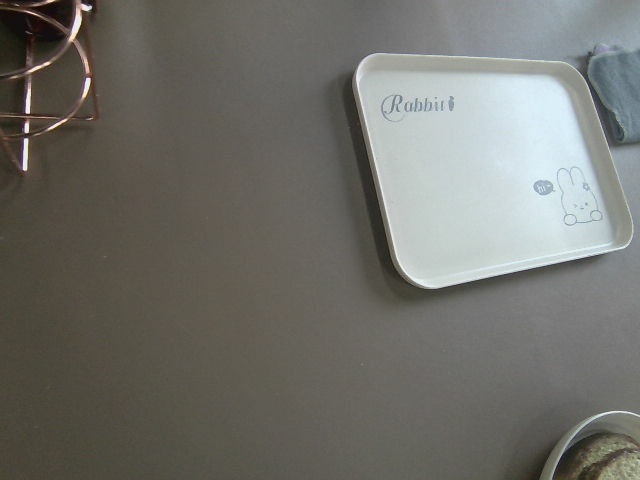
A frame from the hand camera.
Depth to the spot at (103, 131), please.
roughly 333 millimeters
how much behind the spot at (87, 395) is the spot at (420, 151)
roughly 144 millimeters
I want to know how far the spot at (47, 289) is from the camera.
roughly 296 millimeters
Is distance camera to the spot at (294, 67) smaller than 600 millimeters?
yes
